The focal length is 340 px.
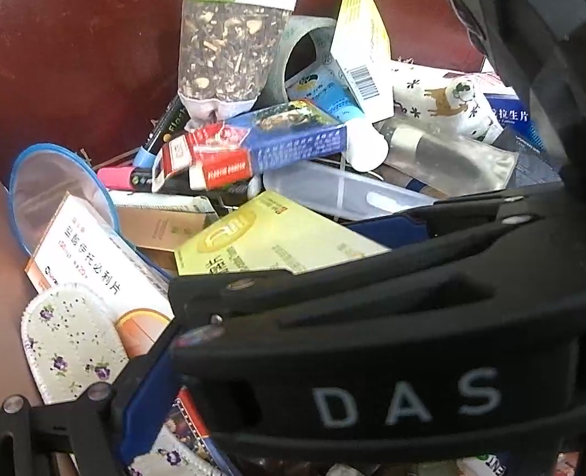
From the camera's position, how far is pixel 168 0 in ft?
0.78

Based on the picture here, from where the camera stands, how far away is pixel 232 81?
210 mm

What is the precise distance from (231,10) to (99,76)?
153mm

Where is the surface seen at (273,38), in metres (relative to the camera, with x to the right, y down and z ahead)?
(-0.016, -0.135, 0.202)

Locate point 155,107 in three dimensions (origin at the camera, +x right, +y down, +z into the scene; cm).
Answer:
(-14.2, -13.1, 30.8)

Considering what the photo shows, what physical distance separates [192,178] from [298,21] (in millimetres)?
163

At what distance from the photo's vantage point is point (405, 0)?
0.37 metres

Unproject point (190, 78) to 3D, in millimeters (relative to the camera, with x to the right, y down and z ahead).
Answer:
(-75, -111, 213)

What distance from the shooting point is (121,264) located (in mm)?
176

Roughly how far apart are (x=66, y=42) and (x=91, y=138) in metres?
0.10

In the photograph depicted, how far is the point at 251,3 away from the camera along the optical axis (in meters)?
0.18

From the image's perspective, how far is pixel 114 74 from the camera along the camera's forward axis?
25.8cm

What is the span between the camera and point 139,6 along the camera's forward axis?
22.7 centimetres

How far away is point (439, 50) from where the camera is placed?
1.555ft

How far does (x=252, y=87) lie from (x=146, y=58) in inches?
5.46

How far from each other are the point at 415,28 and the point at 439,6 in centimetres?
6.5

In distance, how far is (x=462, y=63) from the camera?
52.0 cm

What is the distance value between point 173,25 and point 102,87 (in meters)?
0.09
